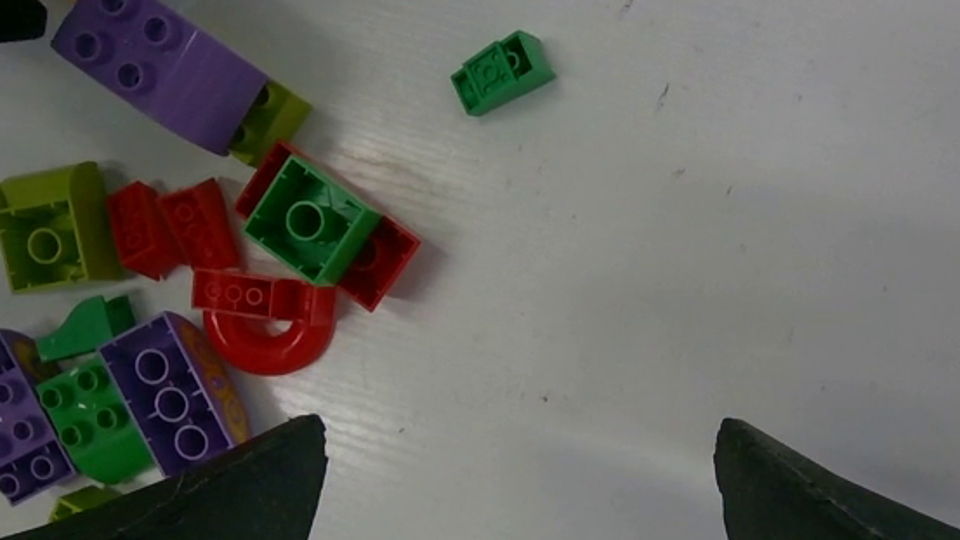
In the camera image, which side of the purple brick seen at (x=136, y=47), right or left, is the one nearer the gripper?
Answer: right
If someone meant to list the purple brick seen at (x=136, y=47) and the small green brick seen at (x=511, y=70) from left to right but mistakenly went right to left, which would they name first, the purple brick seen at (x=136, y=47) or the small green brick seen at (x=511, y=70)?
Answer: the small green brick
